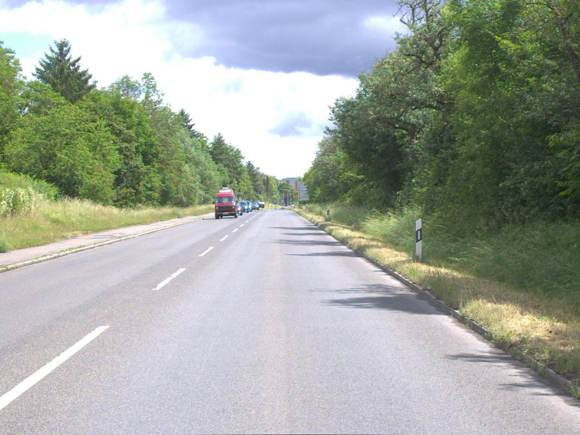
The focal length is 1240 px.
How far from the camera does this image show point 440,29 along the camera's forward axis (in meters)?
43.1

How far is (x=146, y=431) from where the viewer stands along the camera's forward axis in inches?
324

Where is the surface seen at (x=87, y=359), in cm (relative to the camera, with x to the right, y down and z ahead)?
(-192, 133, 1175)

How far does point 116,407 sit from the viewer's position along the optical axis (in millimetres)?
9110

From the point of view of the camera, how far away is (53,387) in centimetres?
997

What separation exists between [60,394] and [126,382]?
2.57ft

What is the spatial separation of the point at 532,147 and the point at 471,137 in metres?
9.34

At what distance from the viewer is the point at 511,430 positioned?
826 cm

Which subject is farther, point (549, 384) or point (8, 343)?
point (8, 343)

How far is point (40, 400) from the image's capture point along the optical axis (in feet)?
31.0

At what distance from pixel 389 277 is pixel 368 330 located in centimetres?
1016

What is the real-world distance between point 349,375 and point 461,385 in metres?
1.18

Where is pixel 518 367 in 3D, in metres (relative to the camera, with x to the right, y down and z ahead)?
(2.11, 1.38, 11.49)

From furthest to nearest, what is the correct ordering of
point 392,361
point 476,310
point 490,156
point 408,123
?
point 408,123
point 490,156
point 476,310
point 392,361

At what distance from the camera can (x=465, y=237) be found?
3455 centimetres

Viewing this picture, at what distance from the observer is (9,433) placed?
8117mm

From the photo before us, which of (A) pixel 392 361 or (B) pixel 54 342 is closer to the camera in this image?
(A) pixel 392 361

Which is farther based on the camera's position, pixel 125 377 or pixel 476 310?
pixel 476 310

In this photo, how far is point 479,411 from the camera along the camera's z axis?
901 centimetres

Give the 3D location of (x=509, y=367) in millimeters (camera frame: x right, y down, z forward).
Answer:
(2031, 1376, 11497)

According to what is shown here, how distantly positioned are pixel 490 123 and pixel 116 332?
2094cm

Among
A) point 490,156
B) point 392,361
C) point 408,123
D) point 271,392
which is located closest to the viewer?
point 271,392

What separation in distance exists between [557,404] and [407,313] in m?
7.41
